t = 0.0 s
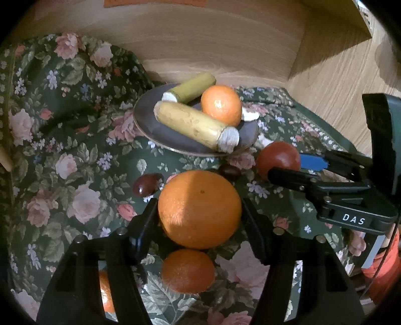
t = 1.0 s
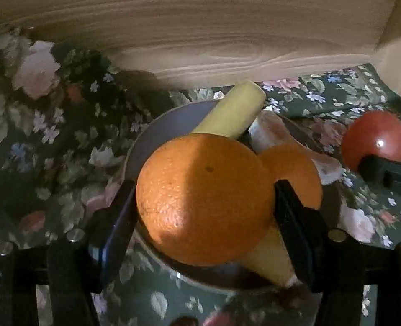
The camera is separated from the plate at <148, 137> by 0.228 m.
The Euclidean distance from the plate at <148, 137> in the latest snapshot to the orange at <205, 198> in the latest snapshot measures 0.144 m.
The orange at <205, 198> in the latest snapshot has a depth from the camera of 0.097 m.
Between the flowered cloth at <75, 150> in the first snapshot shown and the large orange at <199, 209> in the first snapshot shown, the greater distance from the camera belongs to the flowered cloth.
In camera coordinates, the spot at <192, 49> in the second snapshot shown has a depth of 0.265 m.
